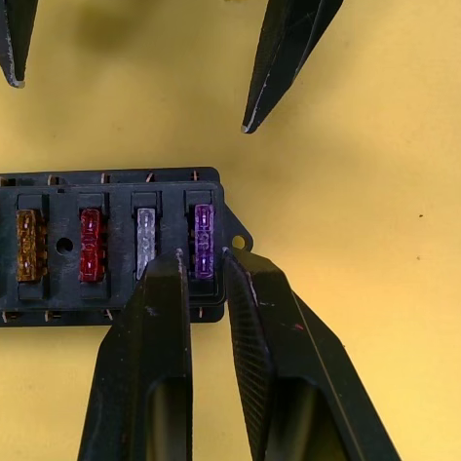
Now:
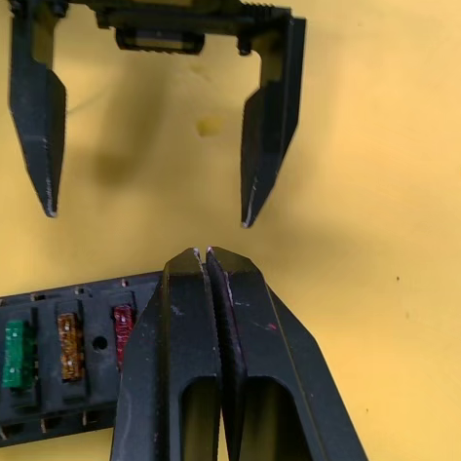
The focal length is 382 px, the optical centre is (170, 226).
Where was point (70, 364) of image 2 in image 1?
[27, 265]
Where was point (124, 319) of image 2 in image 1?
[91, 224]
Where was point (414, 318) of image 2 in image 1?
[424, 263]
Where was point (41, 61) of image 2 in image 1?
out of view
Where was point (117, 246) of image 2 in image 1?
[98, 131]
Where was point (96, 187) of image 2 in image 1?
[81, 53]
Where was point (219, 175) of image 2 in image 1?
[234, 56]
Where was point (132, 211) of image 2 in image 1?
[119, 90]
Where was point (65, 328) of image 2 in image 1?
[24, 226]
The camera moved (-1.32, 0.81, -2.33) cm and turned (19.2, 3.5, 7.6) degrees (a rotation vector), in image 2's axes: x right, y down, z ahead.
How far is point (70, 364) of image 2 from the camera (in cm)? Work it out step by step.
Same point in image 1: (27, 265)
Lens distortion: small
With the camera's turn undone = (27, 265) rotated by (-19.2, -3.5, -7.6) degrees = (-1, 431)
Parallax in x = -1 - 70 = -71 px
Pixels from centre = -1 - 170 = -171 px
Depth = (focal length * move right - pixels from centre * move ahead) / parallax = (382 * (-1.32) - (-171) * (-2.33)) / (-71) = (-504.24 - 398.43) / (-71) = -902.67 / (-71) = 12.7 cm
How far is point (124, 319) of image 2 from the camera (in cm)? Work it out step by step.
Same point in image 1: (91, 224)
Lens distortion: small
With the camera's turn undone = (91, 224) rotated by (-19.2, -3.5, -7.6) degrees = (70, 371)
Parallax in x = 70 - 124 = -54 px
Pixels from centre = 70 - 170 = -100 px
Depth = (focal length * move right - pixels from centre * move ahead) / parallax = (382 * (-1.32) - (-100) * (-2.33)) / (-54) = (-504.24 - 233) / (-54) = -737.24 / (-54) = 13.7 cm
